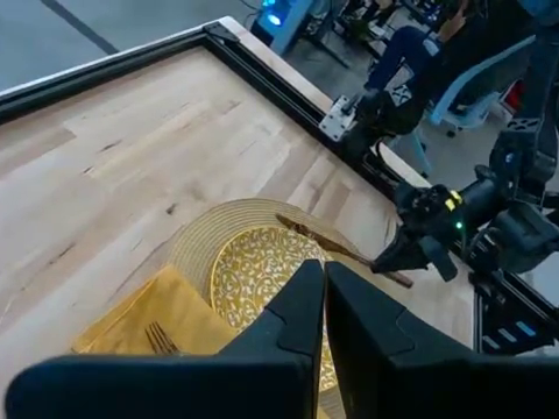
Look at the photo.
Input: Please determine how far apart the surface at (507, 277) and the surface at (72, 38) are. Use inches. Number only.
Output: 80.2
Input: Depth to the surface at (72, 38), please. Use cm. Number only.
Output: 181.4
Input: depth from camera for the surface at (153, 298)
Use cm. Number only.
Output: 38.3
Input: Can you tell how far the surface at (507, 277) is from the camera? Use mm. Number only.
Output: 803
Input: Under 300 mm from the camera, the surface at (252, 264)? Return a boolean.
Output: False
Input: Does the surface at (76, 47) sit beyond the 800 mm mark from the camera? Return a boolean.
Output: True
